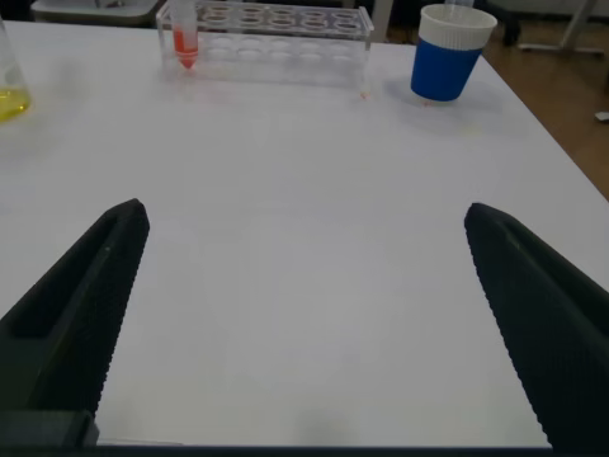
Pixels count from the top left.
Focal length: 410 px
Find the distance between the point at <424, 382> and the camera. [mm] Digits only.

244

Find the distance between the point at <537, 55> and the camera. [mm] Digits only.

2749

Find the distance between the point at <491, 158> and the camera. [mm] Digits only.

425

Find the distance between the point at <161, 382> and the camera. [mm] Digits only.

225

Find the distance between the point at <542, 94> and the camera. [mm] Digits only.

2311

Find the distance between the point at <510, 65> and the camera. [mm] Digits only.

2584

